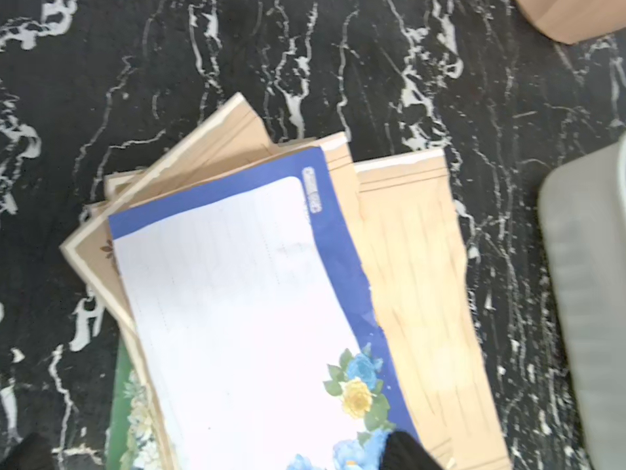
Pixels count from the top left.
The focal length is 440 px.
Query: I want to know how far point (128, 389) is from the camera.
Result: 20.5 cm.
Query: Of point (93, 125) and point (586, 96), is the latter farther from the camera?
Result: Yes.
Query: Does point (158, 343) appear deeper in the image than point (596, 249)?
Result: No.
Query: Need depth of point (516, 119) from the camera.
Result: 38.5 cm.
Query: Please tell me the depth of point (271, 314) as seen from the camera.
Result: 22.6 cm.
